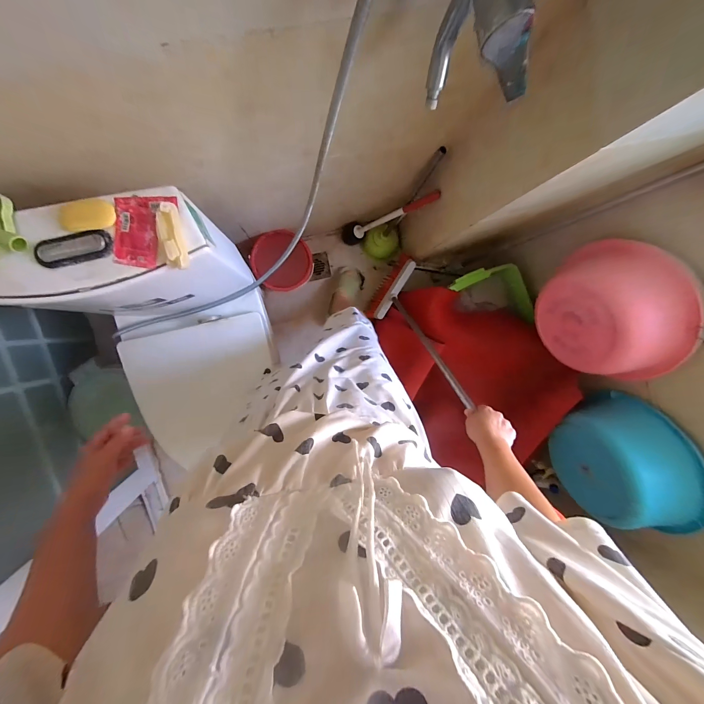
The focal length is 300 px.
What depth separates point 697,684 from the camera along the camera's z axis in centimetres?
14.3

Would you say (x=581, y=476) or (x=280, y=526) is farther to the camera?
(x=581, y=476)

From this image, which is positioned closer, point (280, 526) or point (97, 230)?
point (280, 526)

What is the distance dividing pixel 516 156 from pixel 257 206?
0.70 m

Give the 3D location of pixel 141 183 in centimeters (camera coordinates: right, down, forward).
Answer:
(-41.6, -33.2, 58.7)

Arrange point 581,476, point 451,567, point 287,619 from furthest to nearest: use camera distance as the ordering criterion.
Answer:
point 581,476 > point 451,567 > point 287,619

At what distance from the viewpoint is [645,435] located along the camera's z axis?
847 mm

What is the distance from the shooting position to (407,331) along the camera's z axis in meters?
1.17

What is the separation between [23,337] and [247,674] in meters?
1.15

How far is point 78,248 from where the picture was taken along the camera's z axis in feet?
1.45

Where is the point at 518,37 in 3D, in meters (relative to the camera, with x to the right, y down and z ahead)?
(0.155, -0.294, 0.278)

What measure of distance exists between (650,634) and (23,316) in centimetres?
133.2

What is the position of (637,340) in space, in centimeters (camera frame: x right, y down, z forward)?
(72.6, -3.0, 75.6)

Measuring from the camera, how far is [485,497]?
0.796ft

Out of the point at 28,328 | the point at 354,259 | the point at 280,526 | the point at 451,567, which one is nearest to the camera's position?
the point at 451,567

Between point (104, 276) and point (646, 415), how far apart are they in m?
1.31

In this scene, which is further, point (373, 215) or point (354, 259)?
point (354, 259)

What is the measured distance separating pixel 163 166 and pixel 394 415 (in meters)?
0.66

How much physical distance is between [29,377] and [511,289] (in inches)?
65.77

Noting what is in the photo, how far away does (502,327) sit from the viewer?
1.07 m

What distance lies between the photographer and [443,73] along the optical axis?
0.38 m

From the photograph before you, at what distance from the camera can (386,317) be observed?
1201 millimetres

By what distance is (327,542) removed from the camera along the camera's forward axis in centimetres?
18.5
